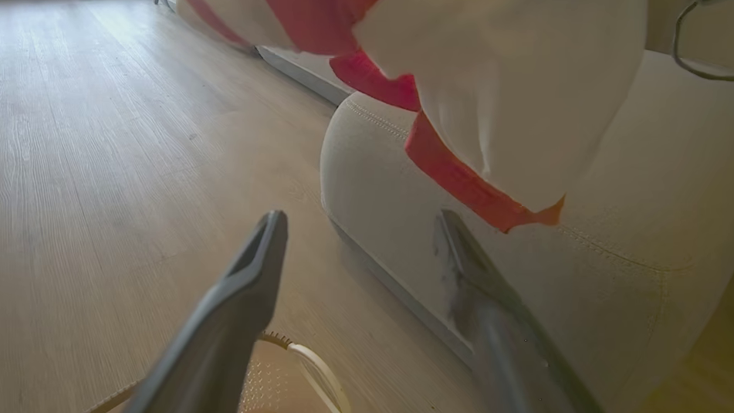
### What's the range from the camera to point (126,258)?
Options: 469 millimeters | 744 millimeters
744 millimeters

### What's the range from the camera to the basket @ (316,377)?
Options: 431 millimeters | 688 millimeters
431 millimeters

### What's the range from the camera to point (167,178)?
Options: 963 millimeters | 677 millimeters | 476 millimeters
963 millimeters

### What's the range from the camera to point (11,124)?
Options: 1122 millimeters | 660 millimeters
1122 millimeters

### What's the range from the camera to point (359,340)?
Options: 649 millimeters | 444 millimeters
649 millimeters

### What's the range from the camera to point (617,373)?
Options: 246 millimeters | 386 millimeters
386 millimeters

